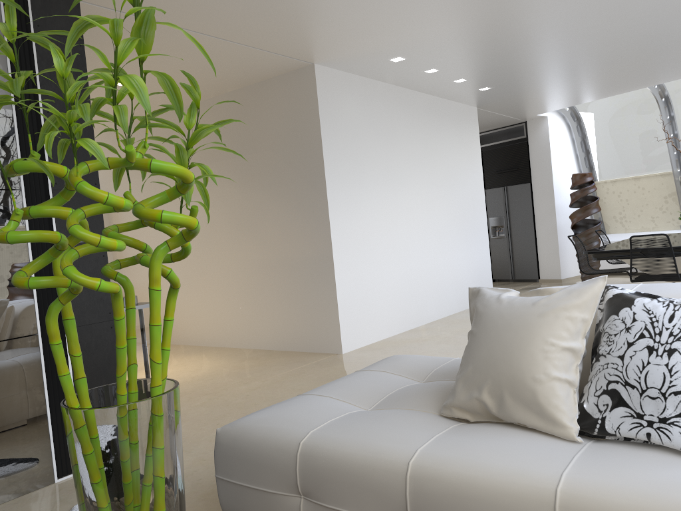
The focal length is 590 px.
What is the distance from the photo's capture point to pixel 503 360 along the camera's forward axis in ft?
6.59

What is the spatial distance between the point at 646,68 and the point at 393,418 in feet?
22.9

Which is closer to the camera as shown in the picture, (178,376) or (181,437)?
(181,437)

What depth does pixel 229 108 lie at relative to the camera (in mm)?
6607

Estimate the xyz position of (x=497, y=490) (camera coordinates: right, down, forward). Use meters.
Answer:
(0.44, 0.66, 1.66)

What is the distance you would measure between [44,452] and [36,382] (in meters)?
0.38

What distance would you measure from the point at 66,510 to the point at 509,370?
2223 millimetres

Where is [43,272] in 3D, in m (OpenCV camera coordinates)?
(-1.62, 0.09, 3.21)

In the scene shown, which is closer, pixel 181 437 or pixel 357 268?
pixel 181 437

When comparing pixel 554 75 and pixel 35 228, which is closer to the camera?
pixel 35 228

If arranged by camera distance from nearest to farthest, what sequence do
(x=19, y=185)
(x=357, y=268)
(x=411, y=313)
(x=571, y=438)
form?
1. (x=571, y=438)
2. (x=19, y=185)
3. (x=357, y=268)
4. (x=411, y=313)

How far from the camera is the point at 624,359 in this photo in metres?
1.80

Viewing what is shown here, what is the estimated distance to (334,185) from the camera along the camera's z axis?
5978 millimetres

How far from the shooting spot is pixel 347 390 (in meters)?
2.67

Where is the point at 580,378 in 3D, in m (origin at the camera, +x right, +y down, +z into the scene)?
(0.80, 0.41, 1.97)

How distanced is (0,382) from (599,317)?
2.83 meters

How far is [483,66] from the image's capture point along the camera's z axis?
21.5 ft

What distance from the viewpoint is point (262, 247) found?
6478mm

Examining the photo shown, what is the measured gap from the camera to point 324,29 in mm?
4901

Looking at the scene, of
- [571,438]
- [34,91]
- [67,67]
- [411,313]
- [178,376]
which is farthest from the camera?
[411,313]

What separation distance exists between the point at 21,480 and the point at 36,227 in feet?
4.35

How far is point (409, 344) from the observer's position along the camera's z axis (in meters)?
6.09

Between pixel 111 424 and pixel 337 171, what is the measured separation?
519cm
